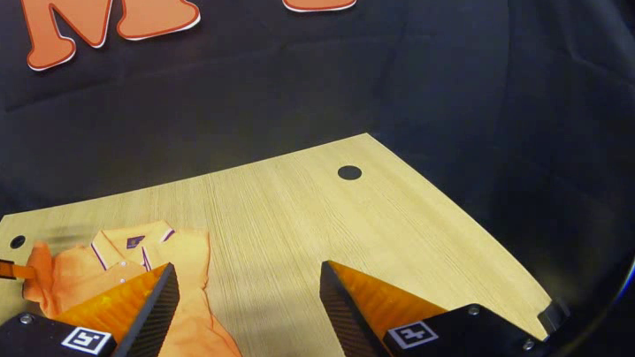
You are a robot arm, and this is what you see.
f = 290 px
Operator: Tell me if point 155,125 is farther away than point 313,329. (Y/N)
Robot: Y.
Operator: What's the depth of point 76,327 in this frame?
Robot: Close to 2.3 inches.
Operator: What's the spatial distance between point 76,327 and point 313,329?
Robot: Just about 12.1 inches.
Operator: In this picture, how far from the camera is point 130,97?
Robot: Point 130,97 sits about 16.7 inches away.
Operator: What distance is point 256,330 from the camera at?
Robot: The camera is 12.1 inches from point 256,330.
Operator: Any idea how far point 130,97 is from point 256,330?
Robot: About 19.5 inches.
